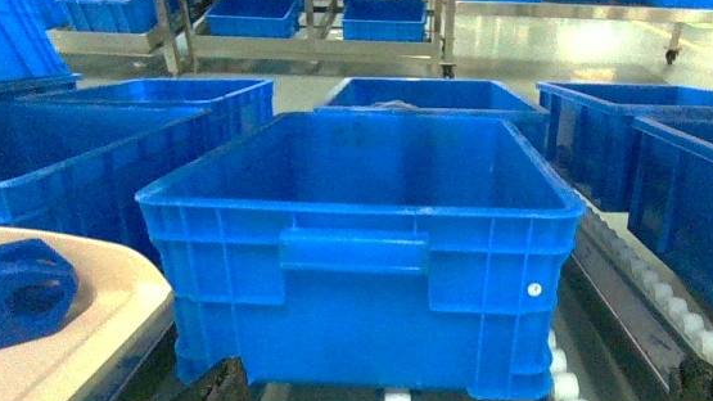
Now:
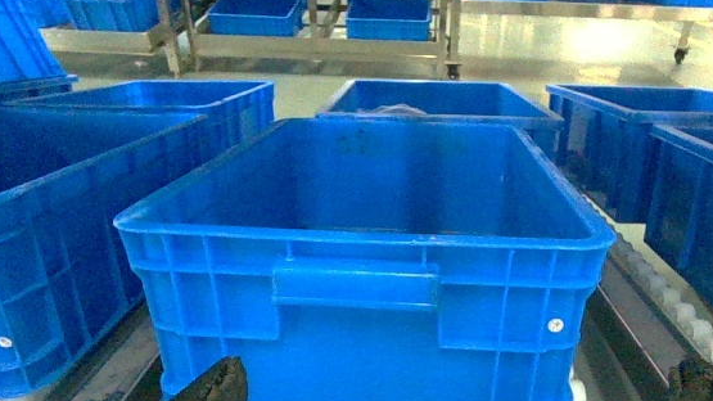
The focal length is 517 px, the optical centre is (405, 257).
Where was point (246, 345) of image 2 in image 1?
[254, 309]
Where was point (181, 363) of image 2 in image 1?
[194, 328]
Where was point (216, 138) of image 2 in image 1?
[218, 131]
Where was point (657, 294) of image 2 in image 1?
[637, 276]
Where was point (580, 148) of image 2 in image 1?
[568, 142]
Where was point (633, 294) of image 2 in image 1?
[614, 275]
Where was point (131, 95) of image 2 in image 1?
[134, 93]
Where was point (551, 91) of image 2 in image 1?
[541, 89]
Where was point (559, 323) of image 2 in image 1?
[538, 287]
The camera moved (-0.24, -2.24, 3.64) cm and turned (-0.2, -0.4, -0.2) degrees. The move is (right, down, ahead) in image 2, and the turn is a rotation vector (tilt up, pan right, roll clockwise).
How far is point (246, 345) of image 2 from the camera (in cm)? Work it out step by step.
In image 1: (254, 309)
Lens distortion: small
Corrected for the turn = (254, 309) rotated by (0.2, 0.4, 0.2) degrees = (258, 307)
Parallax in y = 307 - 345 = -38 px
Pixels from centre = 307 - 257 = 50 px
Depth = (focal length * move down - pixels from centre * move ahead) / parallax = (517 * (-2.24) - 50 * 3.64) / (-38) = (-1158.08 - 182) / (-38) = -1340.08 / (-38) = 35.3 cm
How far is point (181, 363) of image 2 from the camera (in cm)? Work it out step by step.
In image 1: (194, 328)
Lens distortion: small
Corrected for the turn = (194, 328) rotated by (0.2, 0.4, 0.2) degrees = (198, 325)
Parallax in y = 325 - 363 = -38 px
Pixels from centre = 325 - 257 = 68 px
Depth = (focal length * move down - pixels from centre * move ahead) / parallax = (517 * (-2.24) - 68 * 3.64) / (-38) = (-1158.08 - 247.52) / (-38) = -1405.6 / (-38) = 37.0 cm
